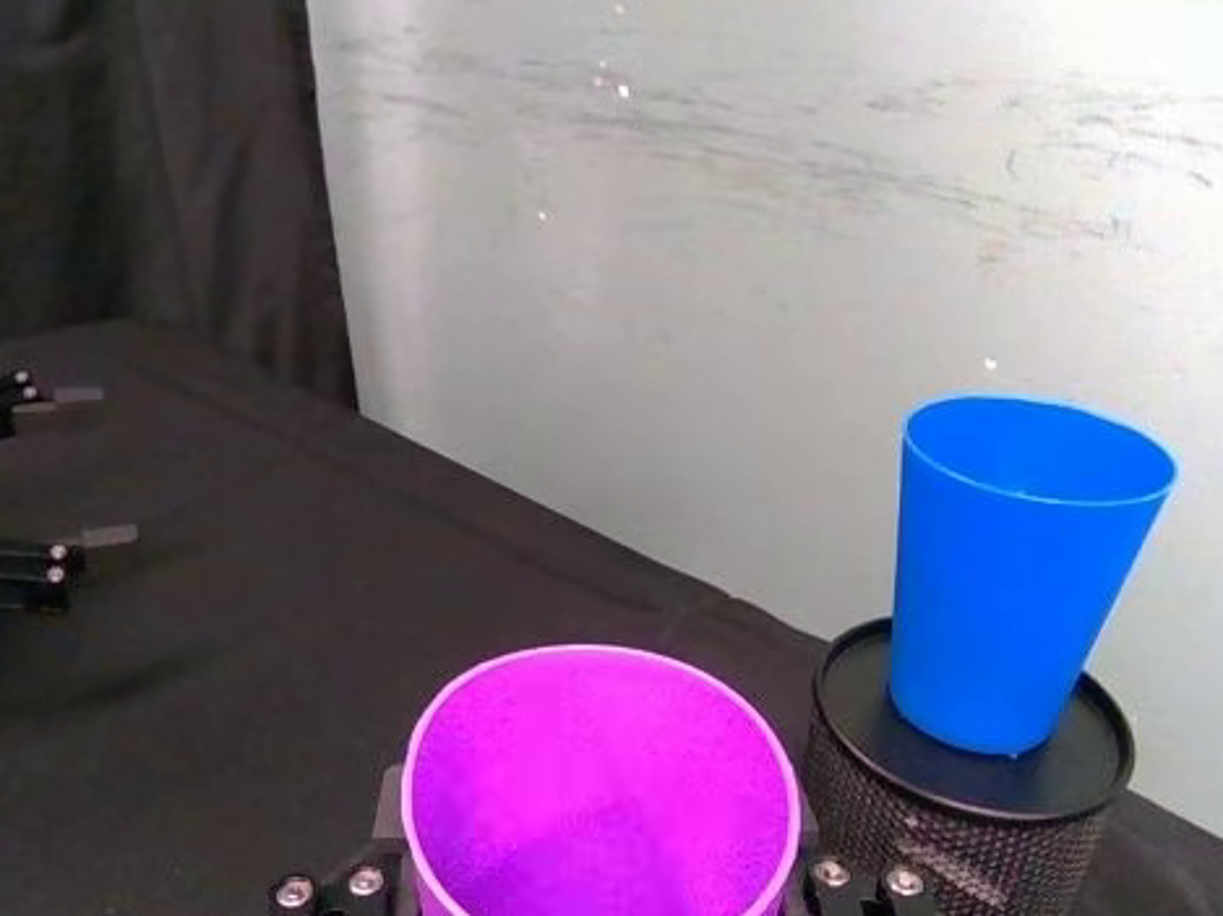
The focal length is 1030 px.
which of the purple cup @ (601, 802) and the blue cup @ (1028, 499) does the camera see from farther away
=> the blue cup
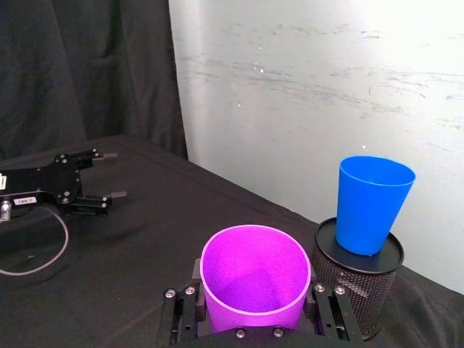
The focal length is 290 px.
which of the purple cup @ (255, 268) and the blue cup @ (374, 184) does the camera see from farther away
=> the blue cup
